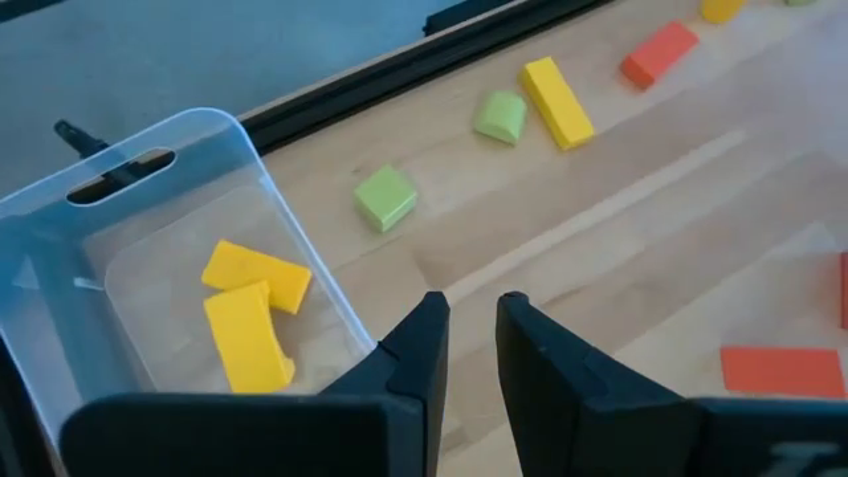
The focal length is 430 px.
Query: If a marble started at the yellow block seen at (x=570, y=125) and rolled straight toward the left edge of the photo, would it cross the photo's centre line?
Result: yes
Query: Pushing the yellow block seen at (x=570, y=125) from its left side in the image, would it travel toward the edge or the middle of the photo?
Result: the edge
